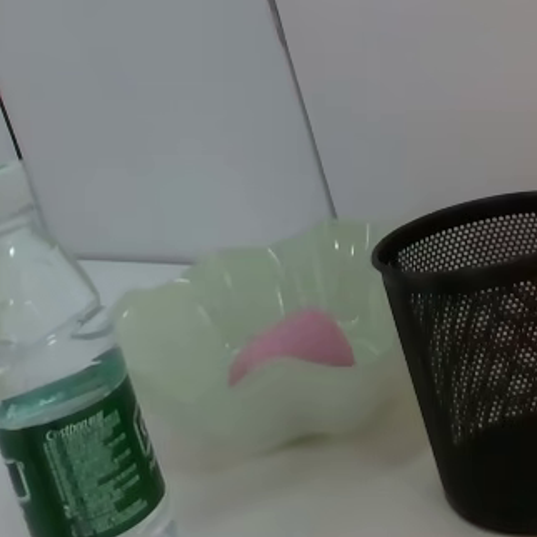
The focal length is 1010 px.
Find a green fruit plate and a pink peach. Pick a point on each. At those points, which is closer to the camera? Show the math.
Green fruit plate: at (179, 344), depth ~ 58.7 cm
Pink peach: at (291, 341), depth ~ 48.8 cm
Depths: 48.8 < 58.7
Closer to the camera: pink peach
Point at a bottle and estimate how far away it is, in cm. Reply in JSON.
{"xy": [62, 427], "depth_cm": 38.8}
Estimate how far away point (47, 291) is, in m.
0.396
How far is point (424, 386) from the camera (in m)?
0.377
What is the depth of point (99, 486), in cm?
39.3
